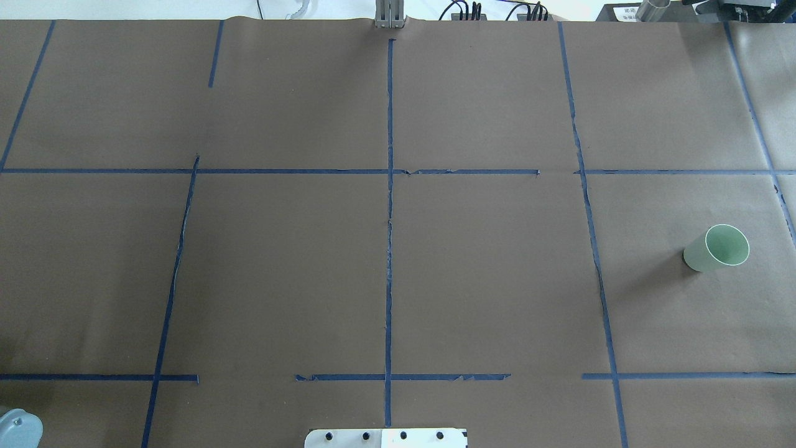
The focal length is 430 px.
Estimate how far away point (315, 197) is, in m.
0.877
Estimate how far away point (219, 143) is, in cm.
91.6
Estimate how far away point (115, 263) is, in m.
0.821
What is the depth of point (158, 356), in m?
0.763
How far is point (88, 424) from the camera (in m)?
0.721
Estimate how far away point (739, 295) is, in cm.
81.4
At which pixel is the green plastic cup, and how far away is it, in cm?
(722, 244), 80.3 cm
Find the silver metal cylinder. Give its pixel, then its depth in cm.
(650, 11), 107.7 cm
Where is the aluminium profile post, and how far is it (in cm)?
(388, 14), 99.3 cm
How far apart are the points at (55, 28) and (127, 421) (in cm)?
92.3
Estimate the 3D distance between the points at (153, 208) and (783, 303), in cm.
122.2
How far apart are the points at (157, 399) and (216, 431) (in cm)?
11.8
